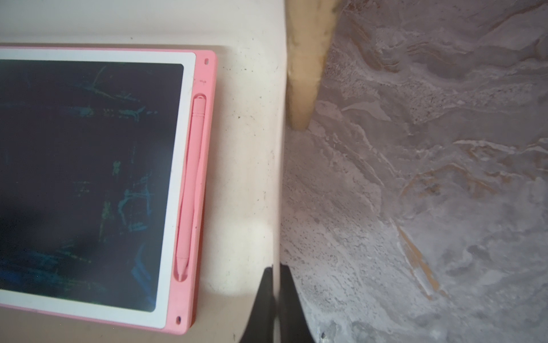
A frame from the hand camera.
- Camera-to-tablet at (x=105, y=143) range?
a) 13.7 cm
b) 7.6 cm
c) 2.3 cm
d) 4.2 cm
- a)
- am I lined up on the tablet to within 5 cm
a) No
b) Yes
- a)
